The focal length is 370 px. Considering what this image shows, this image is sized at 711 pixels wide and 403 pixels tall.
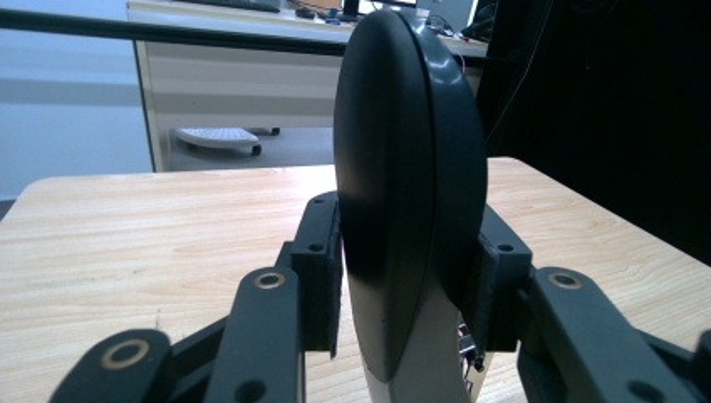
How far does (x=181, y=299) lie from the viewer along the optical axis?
1.042 ft

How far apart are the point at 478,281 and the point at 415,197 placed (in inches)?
0.99

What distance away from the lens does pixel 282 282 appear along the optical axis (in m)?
0.07

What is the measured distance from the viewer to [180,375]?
0.06 metres

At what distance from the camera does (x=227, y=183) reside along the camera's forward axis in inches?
19.91

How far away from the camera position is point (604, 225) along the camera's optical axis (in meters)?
0.55

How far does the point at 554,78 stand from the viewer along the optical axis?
4.618 ft

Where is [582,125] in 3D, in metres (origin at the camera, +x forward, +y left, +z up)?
(1.394, -0.873, 0.292)

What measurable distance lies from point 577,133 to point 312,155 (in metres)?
1.31

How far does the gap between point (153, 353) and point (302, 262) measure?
0.03m

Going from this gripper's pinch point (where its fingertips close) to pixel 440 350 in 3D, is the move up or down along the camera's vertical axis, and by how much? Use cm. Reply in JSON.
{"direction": "down", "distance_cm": 2.8}

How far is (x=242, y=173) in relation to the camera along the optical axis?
53.8 centimetres

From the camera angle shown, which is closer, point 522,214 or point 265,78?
point 522,214

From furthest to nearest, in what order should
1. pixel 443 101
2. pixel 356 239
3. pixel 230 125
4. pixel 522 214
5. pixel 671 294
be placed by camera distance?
1. pixel 230 125
2. pixel 522 214
3. pixel 671 294
4. pixel 356 239
5. pixel 443 101

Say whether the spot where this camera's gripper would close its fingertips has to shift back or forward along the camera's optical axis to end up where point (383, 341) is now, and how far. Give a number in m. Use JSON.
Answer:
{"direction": "back", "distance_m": 0.028}

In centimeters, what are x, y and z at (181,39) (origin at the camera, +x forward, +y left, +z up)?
(97.6, 47.1, 43.6)

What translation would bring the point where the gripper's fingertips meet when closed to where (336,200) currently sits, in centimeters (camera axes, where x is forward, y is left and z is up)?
(0.2, 1.6, 0.8)

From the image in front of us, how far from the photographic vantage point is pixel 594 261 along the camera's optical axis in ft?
1.50

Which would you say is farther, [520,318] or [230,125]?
[230,125]

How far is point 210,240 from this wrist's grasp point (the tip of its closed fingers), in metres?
0.33

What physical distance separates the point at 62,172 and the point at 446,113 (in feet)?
5.20

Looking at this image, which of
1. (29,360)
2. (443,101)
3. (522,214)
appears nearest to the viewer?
(443,101)

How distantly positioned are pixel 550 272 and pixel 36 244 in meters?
0.45

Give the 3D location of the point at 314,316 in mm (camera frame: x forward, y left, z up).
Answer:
(79, 9, -25)

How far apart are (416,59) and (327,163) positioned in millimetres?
1978

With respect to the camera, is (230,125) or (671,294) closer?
(671,294)

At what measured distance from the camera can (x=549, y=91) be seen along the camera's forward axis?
1430mm
